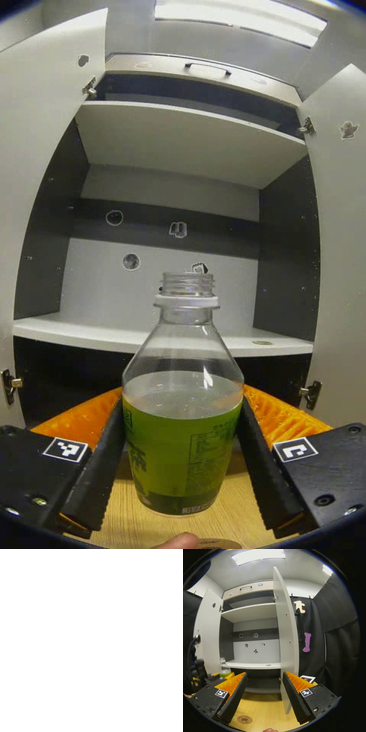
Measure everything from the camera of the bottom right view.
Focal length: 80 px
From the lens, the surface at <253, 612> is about 57.2 centimeters away.
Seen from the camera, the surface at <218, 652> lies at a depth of 46.4 centimeters.
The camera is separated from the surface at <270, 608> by 52.6 centimeters.
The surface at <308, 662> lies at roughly 93.9 centimeters from the camera.
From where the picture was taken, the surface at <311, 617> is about 98.1 centimeters away.
